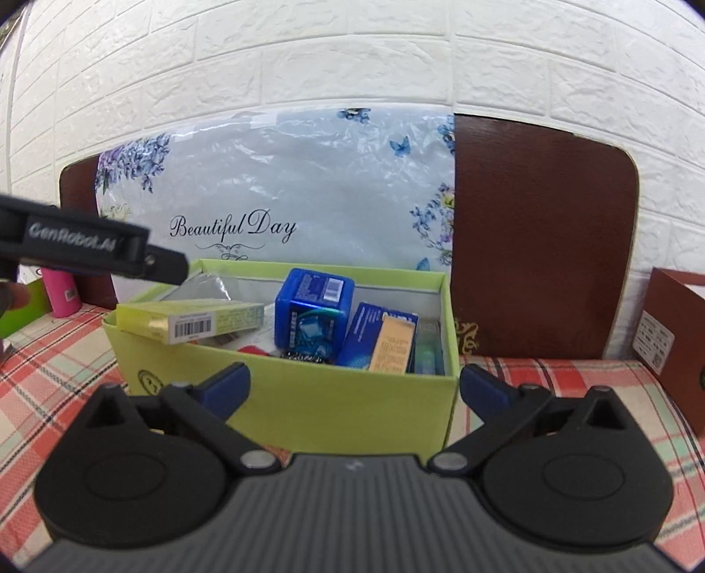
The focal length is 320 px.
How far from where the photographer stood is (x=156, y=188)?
0.34m

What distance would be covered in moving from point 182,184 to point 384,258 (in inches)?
9.74

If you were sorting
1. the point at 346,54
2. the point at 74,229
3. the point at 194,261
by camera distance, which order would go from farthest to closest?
the point at 194,261 → the point at 346,54 → the point at 74,229

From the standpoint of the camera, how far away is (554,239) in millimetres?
276

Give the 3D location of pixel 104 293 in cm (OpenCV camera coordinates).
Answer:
(-41.4, 1.4, 43.1)

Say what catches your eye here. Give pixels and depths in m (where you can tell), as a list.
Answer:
- lime green box [309, 401]: 0.192 m
- orange pack [392, 346]
- yellow carton [194, 320]: 0.199 m
- brown board [542, 238]: 0.279 m

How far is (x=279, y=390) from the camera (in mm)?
194

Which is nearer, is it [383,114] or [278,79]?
[383,114]

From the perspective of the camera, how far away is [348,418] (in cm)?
19.1

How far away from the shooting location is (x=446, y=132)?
266mm

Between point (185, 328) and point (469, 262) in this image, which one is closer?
point (185, 328)

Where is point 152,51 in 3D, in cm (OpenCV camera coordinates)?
(-27.7, -32.1, 30.0)

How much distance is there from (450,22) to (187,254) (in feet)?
1.30

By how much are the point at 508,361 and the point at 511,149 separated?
21.3cm

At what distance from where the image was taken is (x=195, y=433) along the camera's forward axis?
0.07 metres

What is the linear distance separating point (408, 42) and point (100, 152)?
463 mm

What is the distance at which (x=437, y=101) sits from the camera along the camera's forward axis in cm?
27.6

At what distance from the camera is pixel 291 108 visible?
305mm
